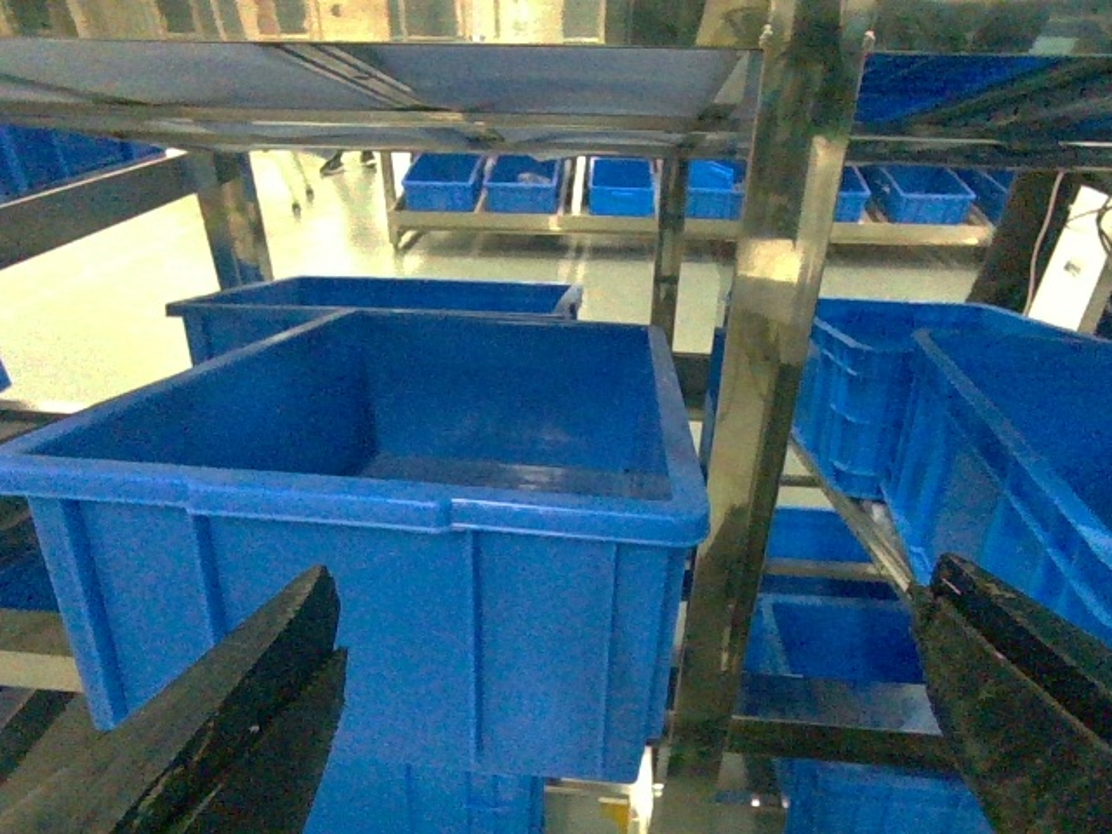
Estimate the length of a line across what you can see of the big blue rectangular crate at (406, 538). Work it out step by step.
Physical size ≈ 33.0 cm
Edges: (31, 513), (686, 557)
Size in the image = √((686 − 31)² + (557 − 513)²) = 656 px
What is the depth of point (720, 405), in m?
0.36
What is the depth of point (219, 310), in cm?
83.6
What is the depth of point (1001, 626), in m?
0.08
